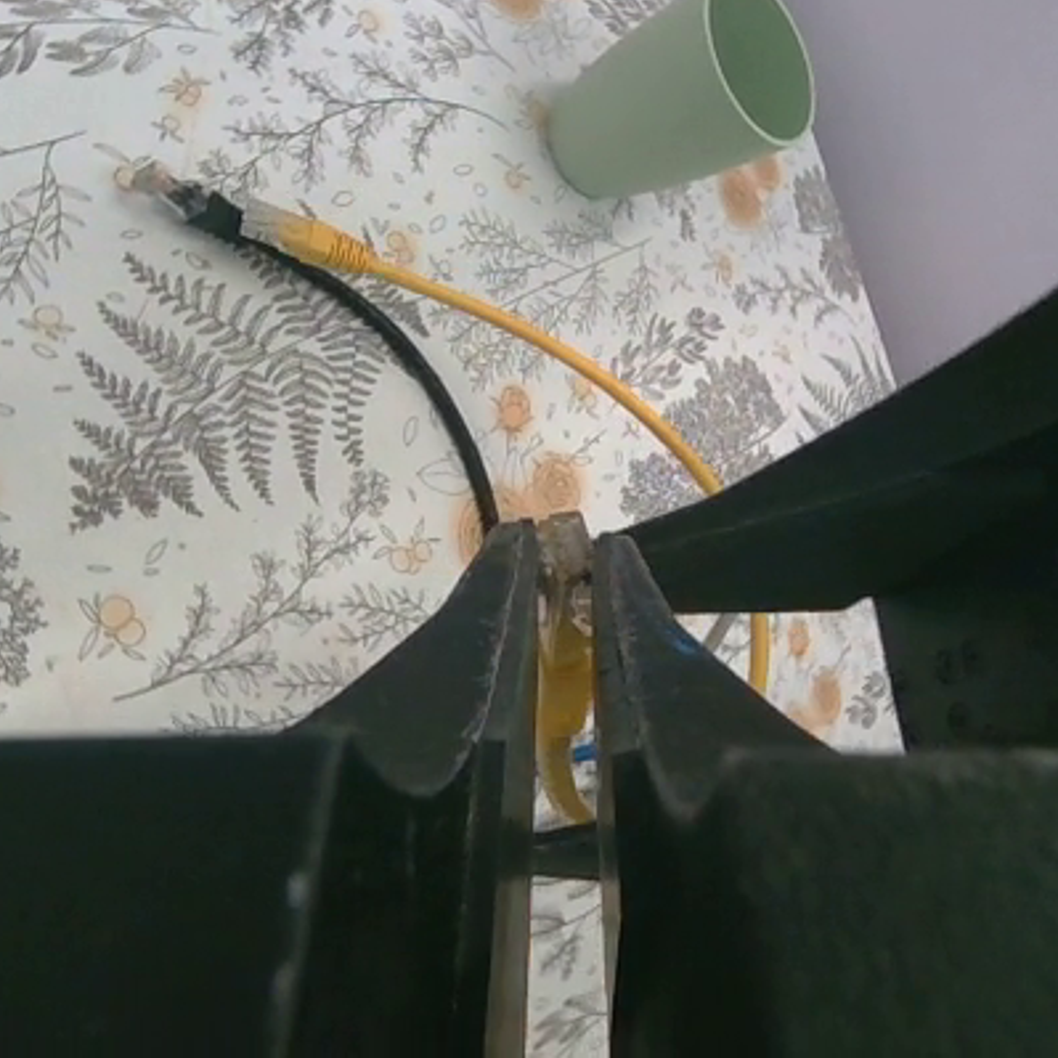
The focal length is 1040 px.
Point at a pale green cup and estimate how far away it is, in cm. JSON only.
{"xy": [706, 88], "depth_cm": 41.1}
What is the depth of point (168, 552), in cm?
32.2
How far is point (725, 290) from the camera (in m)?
0.569
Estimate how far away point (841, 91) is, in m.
0.698
